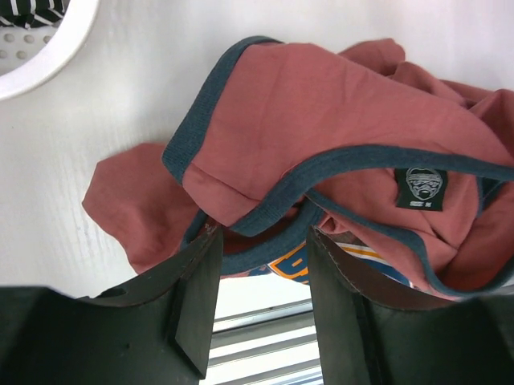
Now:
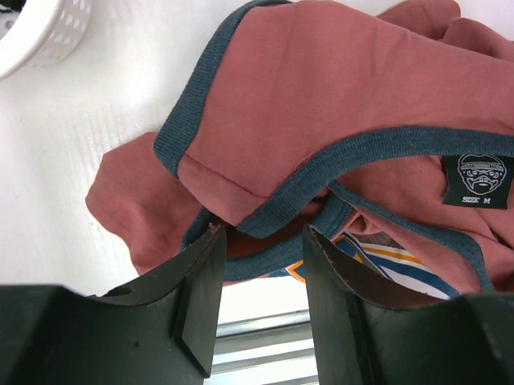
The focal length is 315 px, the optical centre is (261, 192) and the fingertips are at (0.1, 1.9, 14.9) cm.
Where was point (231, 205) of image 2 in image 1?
[228, 208]
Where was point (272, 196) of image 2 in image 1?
[264, 199]
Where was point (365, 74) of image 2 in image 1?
[337, 102]
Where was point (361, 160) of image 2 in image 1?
[334, 171]
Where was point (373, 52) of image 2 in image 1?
[344, 86]
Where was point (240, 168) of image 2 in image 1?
[237, 175]
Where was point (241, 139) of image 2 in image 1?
[238, 151]
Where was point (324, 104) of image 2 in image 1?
[305, 125]
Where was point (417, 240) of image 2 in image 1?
[376, 237]
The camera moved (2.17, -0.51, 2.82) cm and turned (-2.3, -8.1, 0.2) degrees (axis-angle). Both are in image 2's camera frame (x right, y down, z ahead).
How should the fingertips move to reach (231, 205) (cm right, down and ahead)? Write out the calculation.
In image 1: (228, 208)
Lens distortion: small
With the camera's turn undone = (228, 208) rotated by (2.3, 8.1, -0.2) degrees = (273, 195)
Disparity in x = 273 - 231 = 42 px
Pixels from centre = 273 - 261 = 12 px
Depth = (focal length * move right - pixels from centre * move ahead) / disparity = (315 * 2.17 - 12 * 2.82) / 42 = (683.55 - 33.84) / 42 = 649.71 / 42 = 15.5 cm
Right of the camera = (x - centre x) * depth / focal length = (231 - 261) * 15.5 / 315 = -1.5 cm
Down from the camera = (y - centre y) * depth / focal length = (205 - 192) * 15.5 / 315 = 0.6 cm
From the fingertips = (right, down, depth) - fingertips = (-1.5, 0.6, 15.5) - (0.1, 1.9, 14.9) = (-1.6, -1.3, 0.6) cm
Between the fingers? maybe
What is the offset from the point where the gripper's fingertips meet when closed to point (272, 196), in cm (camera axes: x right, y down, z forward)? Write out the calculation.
In image 1: (264, 199)
Lens distortion: small
With the camera's turn undone = (264, 199) rotated by (2.3, 8.1, -0.2) degrees = (309, 186)
Disparity in x = 309 - 272 = 37 px
Pixels from centre = 309 - 261 = 48 px
Depth = (focal length * move right - pixels from centre * move ahead) / disparity = (315 * 2.17 - 48 * 2.82) / 37 = (683.55 - 135.36) / 37 = 548.19 / 37 = 14.8 cm
Right of the camera = (x - centre x) * depth / focal length = (272 - 261) * 14.8 / 315 = 0.5 cm
Down from the camera = (y - centre y) * depth / focal length = (196 - 192) * 14.8 / 315 = 0.2 cm
From the fingertips = (right, down, depth) - fingertips = (0.5, 0.2, 14.8) - (0.1, 1.9, 14.9) = (0.4, -1.7, -0.1) cm
Between the fingers? maybe
